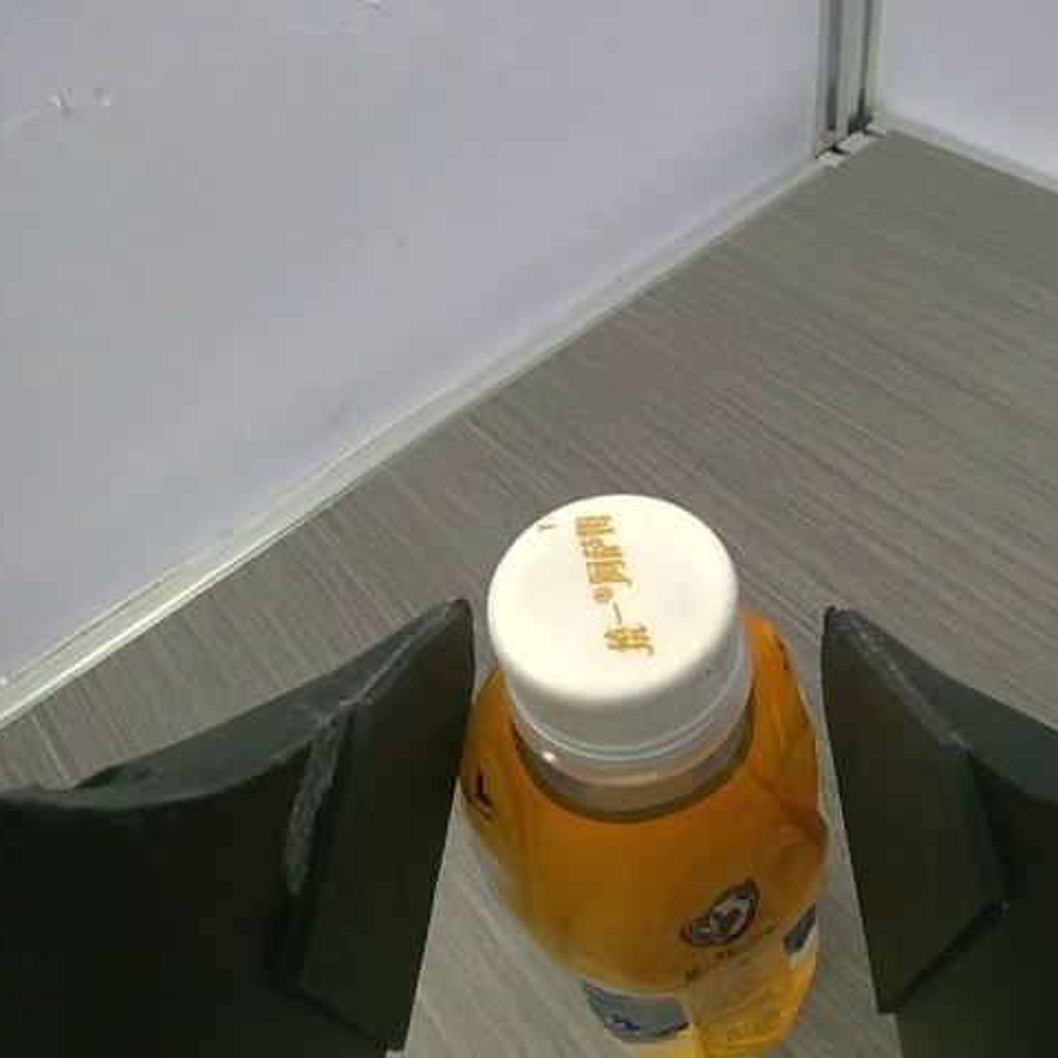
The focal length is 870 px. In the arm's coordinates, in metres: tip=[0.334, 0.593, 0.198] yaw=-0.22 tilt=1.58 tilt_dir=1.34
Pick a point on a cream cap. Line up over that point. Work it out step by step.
Cream cap: at (613, 596)
Going straight down, the gripper lands at: (713, 922)
Gap right in the image ≈ 0.003 m
Gap up in the image ≈ -0.027 m, after correcting for the viewing angle (in raw pixels, the point is above the landing spot)
Image right, in the arm's axes = (cos(yaw), sin(yaw)) = (cos(-0.22), sin(-0.22)) = (0.976, -0.218)
Image up, in the arm's axes = (-sin(yaw), cos(yaw)) = (0.218, 0.976)
Move = gap right × image right + gap up × image up = 0.003 × (0.976, -0.218) + (-0.027) × (0.218, 0.976) = (-0.003, -0.027) m
Goal = tip + move = (0.334, 0.593) + (-0.003, -0.027) = (0.331, 0.566) m
Distance to move = √((-0.003)² + (-0.027)²) = 0.027 m
Already lined up (within 0.02 m)? 0.027 ≥ 0.02, so no
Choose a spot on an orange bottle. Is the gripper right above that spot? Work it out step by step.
Orange bottle: at (668, 882)
Going straight down, the gripper lands at: (713, 922)
Gap right in the image ≈ 0.005 m, after correcting for the viewing angle (in raw pixels, the point is left of the landing spot)
Gap up in the image ≈ -0.045 m, after correcting for the viewing angle (in raw pixels, the point is above the landing spot)
Image right, in the arm's axes = (cos(yaw), sin(yaw)) = (cos(-0.22), sin(-0.22)) = (0.976, -0.218)
Image up, in the arm's axes = (-sin(yaw), cos(yaw)) = (0.218, 0.976)
Move = gap right × image right + gap up × image up = 0.005 × (0.976, -0.218) + (-0.045) × (0.218, 0.976) = (-0.005, -0.045) m
Goal = tip + move = (0.334, 0.593) + (-0.005, -0.045) = (0.329, 0.548) m
Distance to move = √((-0.005)² + (-0.045)²) = 0.045 m
Lined up (within 0.02 m)? 0.045 ≥ 0.02, so no
